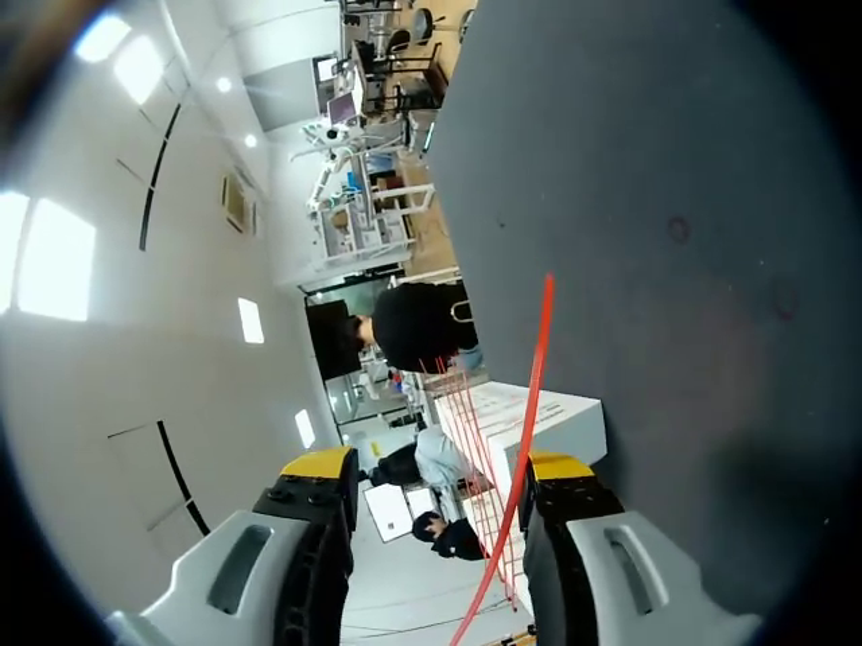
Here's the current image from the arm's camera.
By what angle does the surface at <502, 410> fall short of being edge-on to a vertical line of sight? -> 1 degree
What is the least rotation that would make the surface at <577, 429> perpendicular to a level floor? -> 1 degree
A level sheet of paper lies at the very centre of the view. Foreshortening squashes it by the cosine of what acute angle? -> 78 degrees
